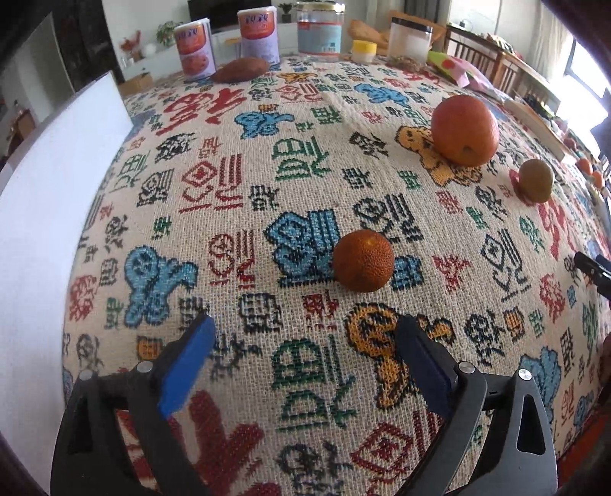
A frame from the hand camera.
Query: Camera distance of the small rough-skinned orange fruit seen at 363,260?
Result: The depth is 10.3cm.
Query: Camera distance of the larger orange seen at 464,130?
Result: The depth is 13.6cm.
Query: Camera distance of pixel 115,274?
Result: The depth is 12.7cm.
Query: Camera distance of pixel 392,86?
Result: The depth is 26.7cm.
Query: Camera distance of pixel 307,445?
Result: The depth is 8.3cm.
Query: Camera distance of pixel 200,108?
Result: The depth is 23.4cm.
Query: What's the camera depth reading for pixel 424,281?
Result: Pixel 424,281 sits about 12.2cm away.
